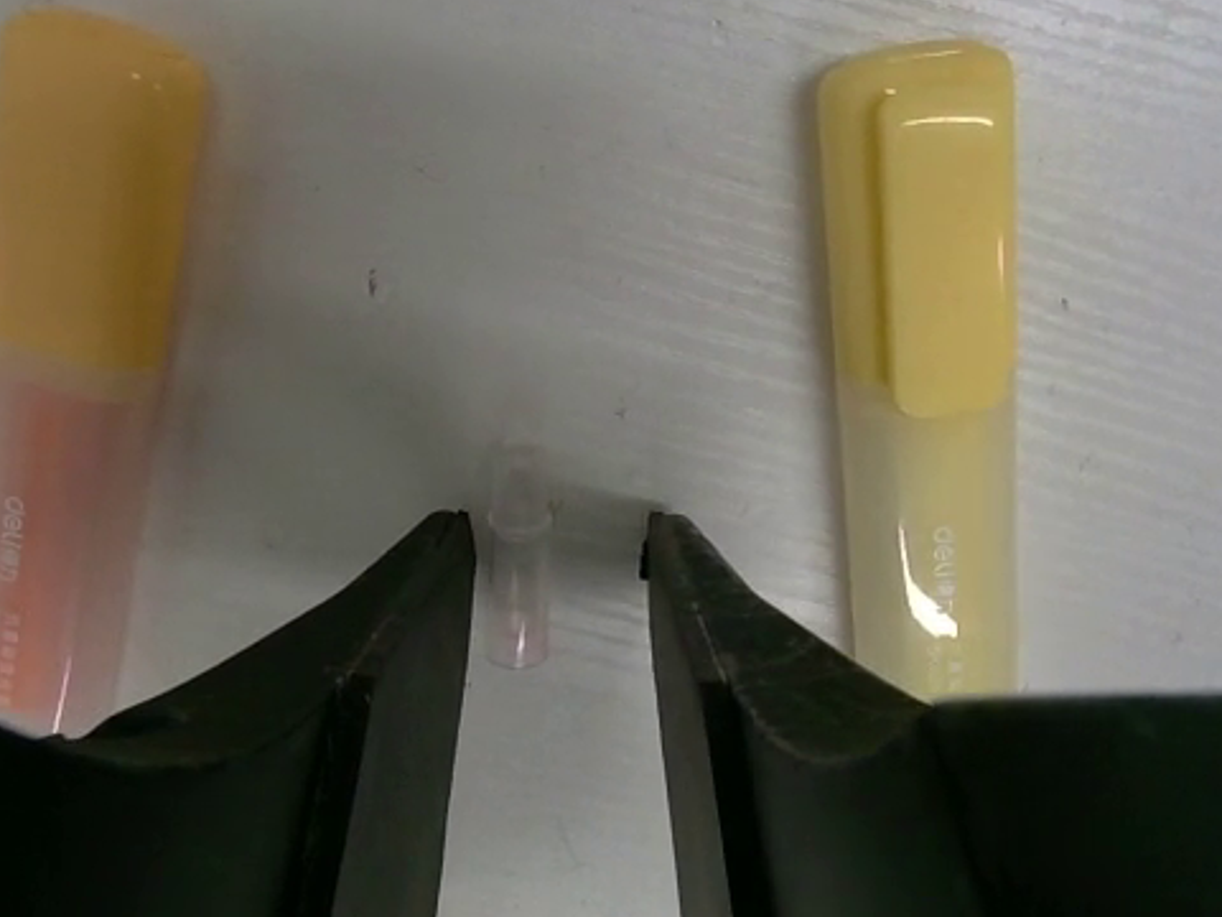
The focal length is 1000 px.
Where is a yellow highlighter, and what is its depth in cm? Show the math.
Pixel: (915, 120)
Endpoints: (838, 373), (1013, 368)
Apparent size = √((1013 - 838)² + (373 - 368)²) = 175 px
Real size ≈ 2.2 cm
Distance = focal length × real size / apparent size = 1000 × 2.2 / 175 = 12.6 cm
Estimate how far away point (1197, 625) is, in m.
0.154
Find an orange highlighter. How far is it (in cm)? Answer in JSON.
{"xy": [95, 100], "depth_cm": 11.4}
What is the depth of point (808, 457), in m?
0.146
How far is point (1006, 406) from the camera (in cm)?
13.2
